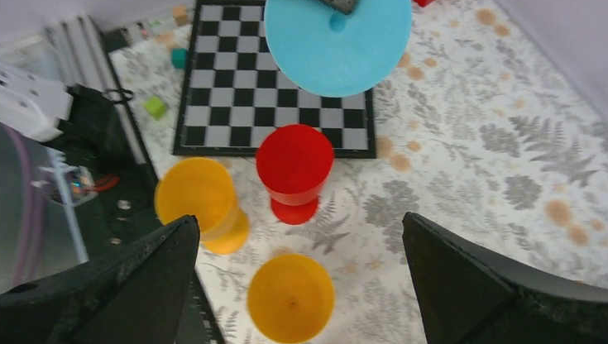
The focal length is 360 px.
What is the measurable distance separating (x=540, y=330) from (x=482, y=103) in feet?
2.068

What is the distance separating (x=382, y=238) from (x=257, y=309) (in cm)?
25.0

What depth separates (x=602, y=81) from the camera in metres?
0.601

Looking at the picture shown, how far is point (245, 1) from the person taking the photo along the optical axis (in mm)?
664

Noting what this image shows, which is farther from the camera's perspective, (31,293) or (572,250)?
(572,250)

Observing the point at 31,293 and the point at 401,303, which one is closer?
the point at 31,293

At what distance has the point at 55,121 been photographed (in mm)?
402

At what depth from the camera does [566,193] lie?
55.8cm

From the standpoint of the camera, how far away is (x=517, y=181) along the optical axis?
0.564m

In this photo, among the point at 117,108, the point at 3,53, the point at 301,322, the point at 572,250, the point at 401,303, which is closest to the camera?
the point at 301,322

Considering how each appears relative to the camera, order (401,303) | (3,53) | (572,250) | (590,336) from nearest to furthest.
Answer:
(590,336), (401,303), (572,250), (3,53)

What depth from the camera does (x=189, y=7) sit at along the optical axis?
0.695m

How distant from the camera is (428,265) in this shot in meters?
0.119

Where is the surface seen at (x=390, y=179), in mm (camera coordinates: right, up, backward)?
(135, -13, -560)

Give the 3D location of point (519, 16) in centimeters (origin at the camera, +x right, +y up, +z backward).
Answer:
(41.1, 29.8, -68.3)

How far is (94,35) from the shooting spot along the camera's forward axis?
65.0 cm

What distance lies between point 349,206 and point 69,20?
0.617m

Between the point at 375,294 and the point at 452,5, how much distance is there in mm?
566

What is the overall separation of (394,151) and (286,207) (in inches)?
7.75

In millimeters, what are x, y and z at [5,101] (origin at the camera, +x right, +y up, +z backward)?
(-310, 73, -367)

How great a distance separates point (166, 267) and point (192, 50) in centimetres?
58.1

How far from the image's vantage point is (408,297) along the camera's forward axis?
49.6cm
